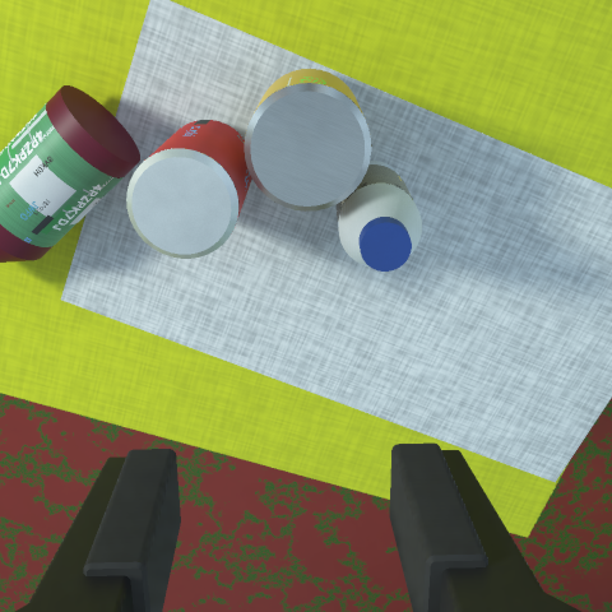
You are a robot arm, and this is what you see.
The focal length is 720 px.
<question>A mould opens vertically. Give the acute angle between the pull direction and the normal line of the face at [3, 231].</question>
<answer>9 deg.</answer>
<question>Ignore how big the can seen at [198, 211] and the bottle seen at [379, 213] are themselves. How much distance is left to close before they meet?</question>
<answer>6.2 centimeters.</answer>
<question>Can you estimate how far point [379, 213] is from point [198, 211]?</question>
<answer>10.8 centimeters.</answer>
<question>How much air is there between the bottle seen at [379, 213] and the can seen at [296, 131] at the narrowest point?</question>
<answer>0.7 centimeters.</answer>
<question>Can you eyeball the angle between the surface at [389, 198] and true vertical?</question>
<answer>28 deg.</answer>
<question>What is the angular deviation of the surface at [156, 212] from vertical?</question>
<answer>90 deg.</answer>
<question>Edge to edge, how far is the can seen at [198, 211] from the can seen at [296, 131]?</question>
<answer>0.9 centimeters.</answer>
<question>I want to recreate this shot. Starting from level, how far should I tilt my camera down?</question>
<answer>67 deg.</answer>
